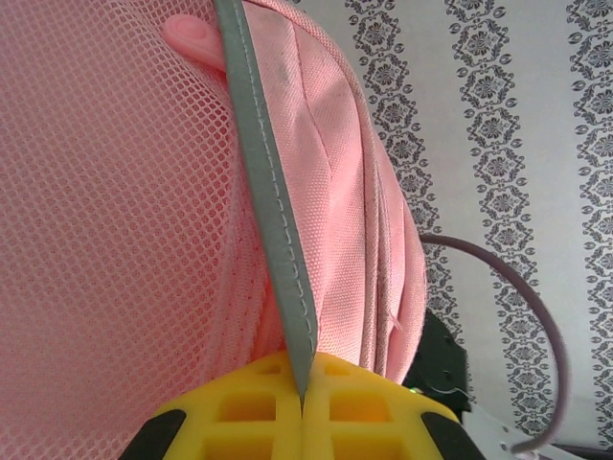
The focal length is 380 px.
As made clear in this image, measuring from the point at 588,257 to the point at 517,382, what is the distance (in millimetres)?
287

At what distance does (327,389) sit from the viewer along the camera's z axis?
71 millimetres

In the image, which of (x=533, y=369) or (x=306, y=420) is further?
(x=533, y=369)

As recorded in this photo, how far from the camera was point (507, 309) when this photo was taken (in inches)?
26.03

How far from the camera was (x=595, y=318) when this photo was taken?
24.11 inches

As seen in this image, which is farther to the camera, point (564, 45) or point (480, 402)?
point (480, 402)

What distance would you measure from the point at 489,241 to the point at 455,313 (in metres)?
0.159

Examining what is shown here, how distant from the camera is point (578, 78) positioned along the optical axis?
0.491 meters

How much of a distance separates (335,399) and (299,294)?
2.4 cm

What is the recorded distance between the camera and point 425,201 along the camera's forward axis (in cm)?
63.5

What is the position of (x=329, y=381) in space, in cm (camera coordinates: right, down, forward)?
(0.6, 2.9, 7.4)

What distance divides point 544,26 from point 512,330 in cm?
48.7

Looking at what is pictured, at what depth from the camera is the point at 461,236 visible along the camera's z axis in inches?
25.07

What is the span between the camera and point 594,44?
18.55 inches

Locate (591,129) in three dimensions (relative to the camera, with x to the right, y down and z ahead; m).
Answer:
(0.398, -0.141, 0.509)

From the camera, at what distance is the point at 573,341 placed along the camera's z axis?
2.108ft

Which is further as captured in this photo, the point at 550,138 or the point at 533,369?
the point at 533,369
